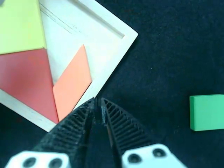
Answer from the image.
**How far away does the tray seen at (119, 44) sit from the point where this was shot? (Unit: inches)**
6.2 inches

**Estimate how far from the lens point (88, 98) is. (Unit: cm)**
15.4 centimetres

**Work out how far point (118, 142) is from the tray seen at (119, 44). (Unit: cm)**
10.0 centimetres

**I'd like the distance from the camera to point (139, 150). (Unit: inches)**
3.1 inches

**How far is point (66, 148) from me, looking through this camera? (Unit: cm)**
8.0 centimetres

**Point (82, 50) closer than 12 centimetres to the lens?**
no

